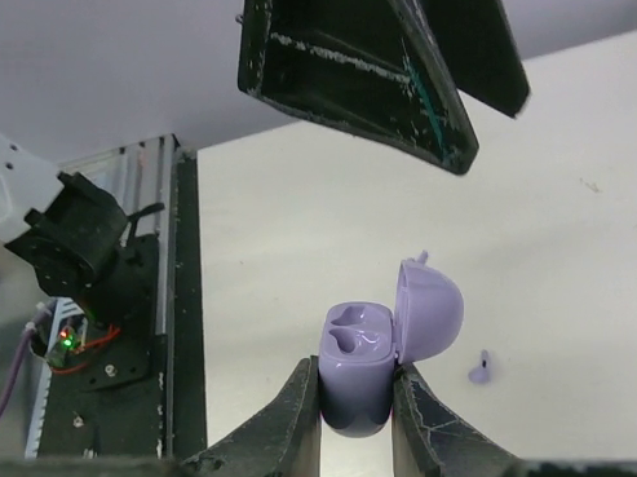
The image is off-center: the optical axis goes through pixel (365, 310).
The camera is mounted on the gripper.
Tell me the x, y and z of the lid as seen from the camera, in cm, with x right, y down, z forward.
(1.7, -0.2, 12.9)

